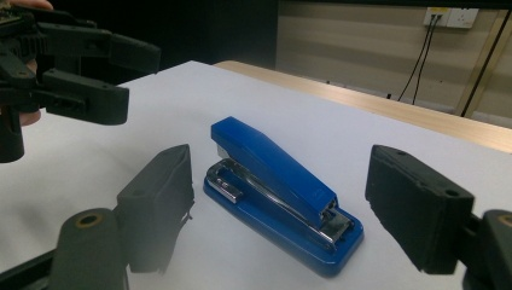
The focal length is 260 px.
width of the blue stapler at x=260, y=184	0.06 meters
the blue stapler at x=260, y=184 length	0.13 meters
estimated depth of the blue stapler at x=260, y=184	0.20 meters
